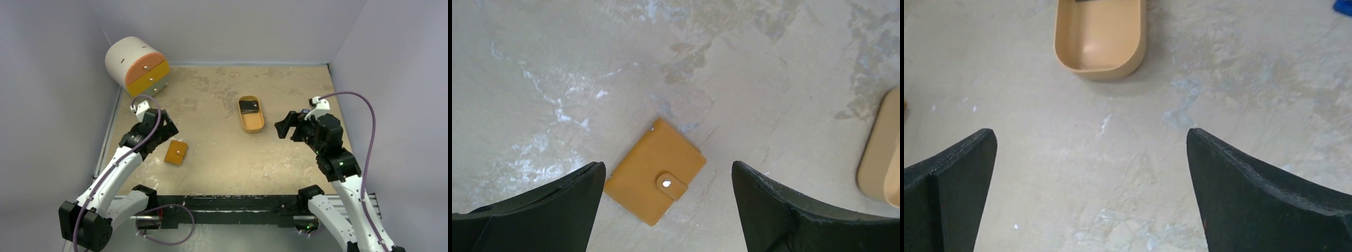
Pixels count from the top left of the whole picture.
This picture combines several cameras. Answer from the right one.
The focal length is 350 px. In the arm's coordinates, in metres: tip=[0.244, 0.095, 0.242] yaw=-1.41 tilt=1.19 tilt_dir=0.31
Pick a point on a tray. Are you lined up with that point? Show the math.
Tray: at (1100, 34)
Spot straight below the gripper: (1171, 170)
Error right in the image ≈ -0.074 m
Error up in the image ≈ 0.166 m
Image right, in the arm's axes = (cos(yaw), sin(yaw)) = (cos(-1.41), sin(-1.41)) = (0.160, -0.987)
Image up, in the arm's axes = (-sin(yaw), cos(yaw)) = (0.987, 0.160)
Move = error right × image right + error up × image up = -0.074 × (0.160, -0.987) + 0.166 × (0.987, 0.160) = (0.152, 0.100) m
New position = tip + move = (0.244, 0.095) + (0.152, 0.100) = (0.396, 0.195) m
Length of the move = √(0.152² + 0.100²) = 0.182 m
Lined up (within 0.02 m)? 0.182 ≥ 0.02, so no
